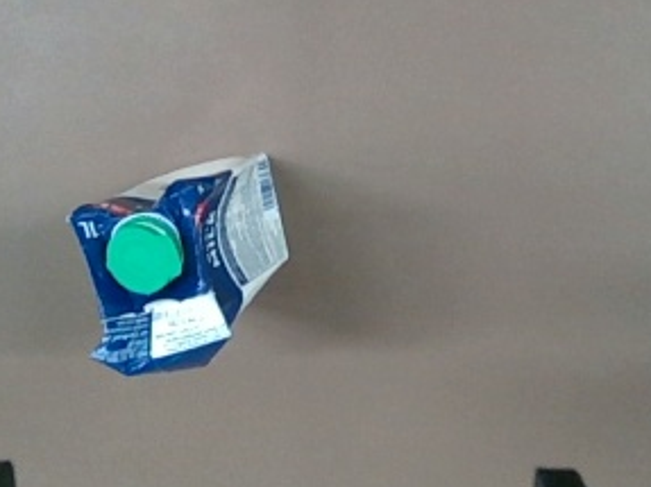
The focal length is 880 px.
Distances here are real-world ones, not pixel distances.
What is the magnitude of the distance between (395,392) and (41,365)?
0.23 meters

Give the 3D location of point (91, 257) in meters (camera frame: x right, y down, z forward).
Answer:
(-0.100, 0.005, 0.381)

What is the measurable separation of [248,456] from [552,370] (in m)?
0.20

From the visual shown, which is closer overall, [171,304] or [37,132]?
[171,304]

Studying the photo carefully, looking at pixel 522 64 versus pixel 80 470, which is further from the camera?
pixel 80 470

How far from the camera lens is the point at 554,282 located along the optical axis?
55.7cm

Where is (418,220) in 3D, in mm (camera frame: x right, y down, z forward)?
(59, -15, 558)

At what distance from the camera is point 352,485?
23.16 inches

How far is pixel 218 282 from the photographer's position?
41.0 centimetres

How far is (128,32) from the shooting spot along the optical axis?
0.55 m

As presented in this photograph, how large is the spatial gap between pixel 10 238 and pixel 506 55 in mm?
342

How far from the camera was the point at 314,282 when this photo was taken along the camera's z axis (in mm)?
569

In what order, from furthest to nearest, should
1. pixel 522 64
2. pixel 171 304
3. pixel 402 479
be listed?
pixel 402 479 → pixel 522 64 → pixel 171 304

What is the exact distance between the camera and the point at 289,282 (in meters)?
0.57

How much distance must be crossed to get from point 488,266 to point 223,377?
186 millimetres

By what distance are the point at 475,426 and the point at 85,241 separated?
11.93 inches

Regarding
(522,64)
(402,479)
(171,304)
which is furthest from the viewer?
(402,479)

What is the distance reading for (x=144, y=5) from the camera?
549 millimetres

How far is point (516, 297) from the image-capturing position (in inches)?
22.07

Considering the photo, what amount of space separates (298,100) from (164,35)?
0.312 ft

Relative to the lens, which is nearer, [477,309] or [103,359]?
[103,359]

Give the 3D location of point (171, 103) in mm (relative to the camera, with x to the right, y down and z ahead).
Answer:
(-98, -90, 558)

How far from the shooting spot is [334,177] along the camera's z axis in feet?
1.83
